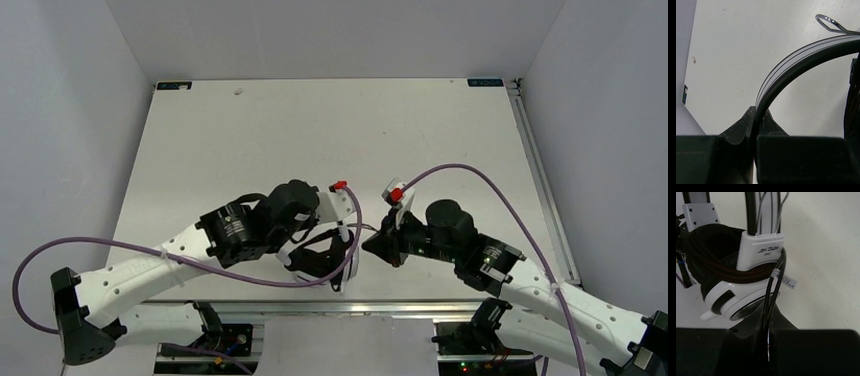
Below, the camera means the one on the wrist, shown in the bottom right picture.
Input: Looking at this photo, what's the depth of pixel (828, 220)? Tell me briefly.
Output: From the lens, pixel (828, 220) is about 32.2 centimeters away.
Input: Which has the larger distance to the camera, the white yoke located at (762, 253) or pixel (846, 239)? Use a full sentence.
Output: Checking the white yoke located at (762, 253) against pixel (846, 239), the farther from the camera turns out to be pixel (846, 239).
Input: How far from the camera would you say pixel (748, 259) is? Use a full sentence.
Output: The estimated depth of pixel (748, 259) from the camera is 13.5 centimeters.
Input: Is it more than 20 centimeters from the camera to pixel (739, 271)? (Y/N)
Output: N
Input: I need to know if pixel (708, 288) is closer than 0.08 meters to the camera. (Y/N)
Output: N
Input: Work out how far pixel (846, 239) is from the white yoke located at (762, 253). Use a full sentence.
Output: The distance separating pixel (846, 239) and the white yoke located at (762, 253) is roughly 23.7 centimeters.
